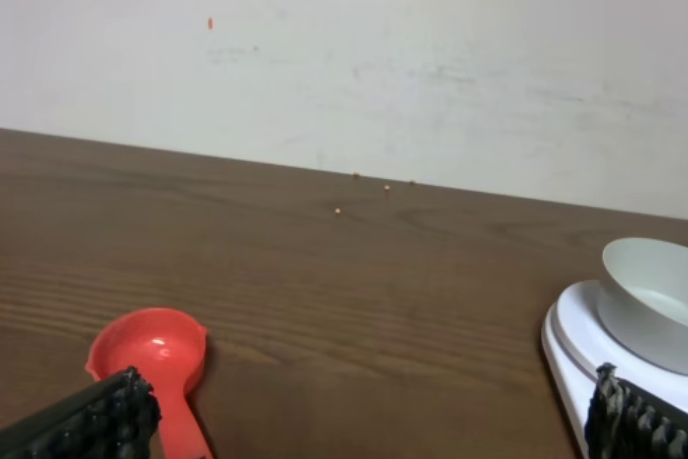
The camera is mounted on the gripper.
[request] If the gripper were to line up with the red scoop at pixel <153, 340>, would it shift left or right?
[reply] Left
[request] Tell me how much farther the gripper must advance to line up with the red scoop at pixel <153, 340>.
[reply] 0.167 metres
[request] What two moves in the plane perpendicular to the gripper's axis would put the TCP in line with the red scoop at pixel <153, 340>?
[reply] Left 0.145 metres / down 0.116 metres
